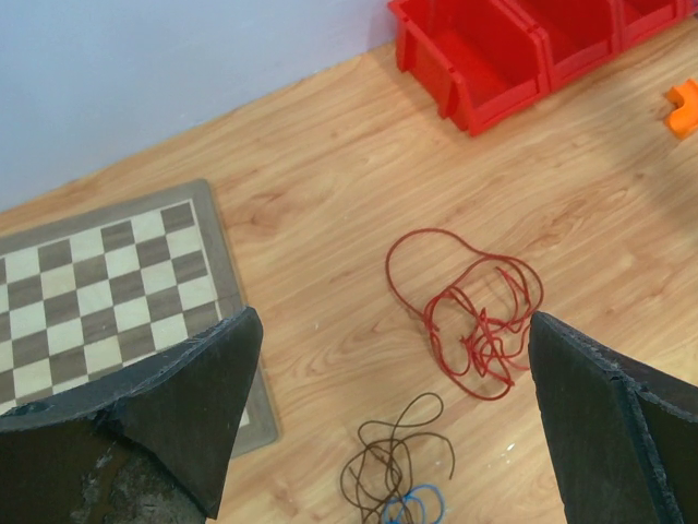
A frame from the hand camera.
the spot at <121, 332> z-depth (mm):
464
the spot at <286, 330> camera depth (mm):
481
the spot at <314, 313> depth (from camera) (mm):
486
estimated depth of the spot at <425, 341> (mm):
468
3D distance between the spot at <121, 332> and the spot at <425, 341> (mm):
290
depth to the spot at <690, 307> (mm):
462
